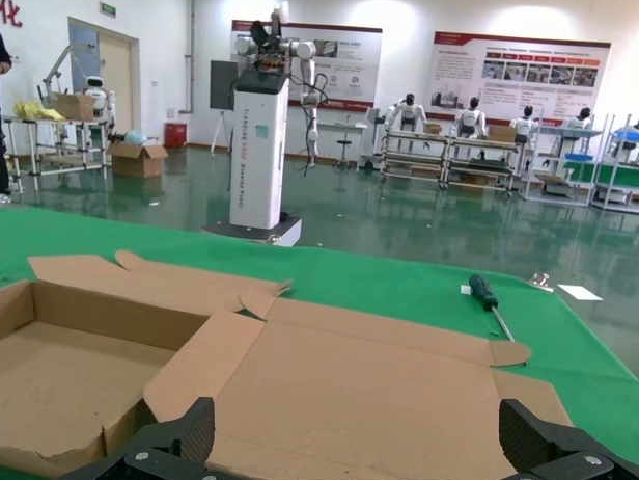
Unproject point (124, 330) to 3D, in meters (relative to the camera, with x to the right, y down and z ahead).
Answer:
(-0.222, 0.104, 0.466)

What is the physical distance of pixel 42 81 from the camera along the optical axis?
203.74 inches

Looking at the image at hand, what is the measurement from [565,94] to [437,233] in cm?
401.3

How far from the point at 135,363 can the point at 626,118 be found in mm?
7700

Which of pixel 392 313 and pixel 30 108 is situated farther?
pixel 30 108

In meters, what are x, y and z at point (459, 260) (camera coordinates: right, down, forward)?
(1.161, 0.168, 3.361)

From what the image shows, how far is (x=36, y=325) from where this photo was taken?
47.5cm

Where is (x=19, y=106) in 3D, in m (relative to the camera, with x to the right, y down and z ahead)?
(-2.995, -1.330, 4.052)

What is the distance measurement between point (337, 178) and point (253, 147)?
12.120ft

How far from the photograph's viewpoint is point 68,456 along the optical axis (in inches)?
10.19

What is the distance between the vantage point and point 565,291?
292.5cm

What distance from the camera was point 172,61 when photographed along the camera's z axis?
274.60 inches

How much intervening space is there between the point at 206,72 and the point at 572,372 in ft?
25.25

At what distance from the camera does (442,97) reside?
6.51 meters

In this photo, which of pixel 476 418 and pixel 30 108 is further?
pixel 30 108

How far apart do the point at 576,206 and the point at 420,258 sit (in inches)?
151.48

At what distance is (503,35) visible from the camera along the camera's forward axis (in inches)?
242.31

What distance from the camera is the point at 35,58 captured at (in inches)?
199.87

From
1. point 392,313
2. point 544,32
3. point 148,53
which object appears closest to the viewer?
point 392,313

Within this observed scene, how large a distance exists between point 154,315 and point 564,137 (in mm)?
6913

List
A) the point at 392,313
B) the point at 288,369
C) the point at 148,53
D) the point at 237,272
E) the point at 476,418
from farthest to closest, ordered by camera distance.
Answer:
the point at 148,53
the point at 237,272
the point at 392,313
the point at 288,369
the point at 476,418

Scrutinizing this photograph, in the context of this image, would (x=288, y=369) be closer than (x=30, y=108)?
Yes

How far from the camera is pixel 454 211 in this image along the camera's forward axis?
16.126ft
